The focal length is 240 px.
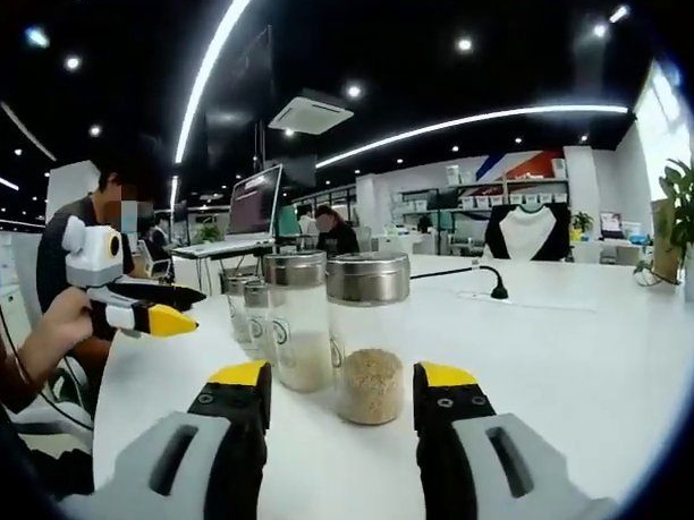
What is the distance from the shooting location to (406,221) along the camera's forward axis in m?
5.477

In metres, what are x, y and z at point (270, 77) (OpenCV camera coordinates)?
(-0.216, -0.524, 0.511)

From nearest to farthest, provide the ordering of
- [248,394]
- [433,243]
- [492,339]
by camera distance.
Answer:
[248,394] → [492,339] → [433,243]

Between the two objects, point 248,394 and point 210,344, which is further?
point 210,344

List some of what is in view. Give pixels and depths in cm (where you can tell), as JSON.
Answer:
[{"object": "brown-grain jar", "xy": [369, 338], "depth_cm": 13.4}, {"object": "seated person", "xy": [56, 249]}]

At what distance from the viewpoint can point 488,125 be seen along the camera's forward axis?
140.36 inches

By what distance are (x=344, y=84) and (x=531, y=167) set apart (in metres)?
4.060

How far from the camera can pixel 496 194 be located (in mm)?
4230

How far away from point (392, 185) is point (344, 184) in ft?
4.009

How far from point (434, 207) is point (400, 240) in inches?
38.27

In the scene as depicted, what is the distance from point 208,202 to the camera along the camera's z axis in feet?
17.015

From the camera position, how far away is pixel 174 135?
9.248 feet

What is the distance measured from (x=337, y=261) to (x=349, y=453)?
0.422 feet

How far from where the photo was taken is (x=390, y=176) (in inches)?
213.78

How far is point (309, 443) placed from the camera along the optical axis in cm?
12.8

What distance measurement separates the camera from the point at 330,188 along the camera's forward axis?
578.7 centimetres

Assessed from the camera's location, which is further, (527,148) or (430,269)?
(527,148)

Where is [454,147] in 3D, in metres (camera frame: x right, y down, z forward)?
(2.483, -2.576, 4.679)
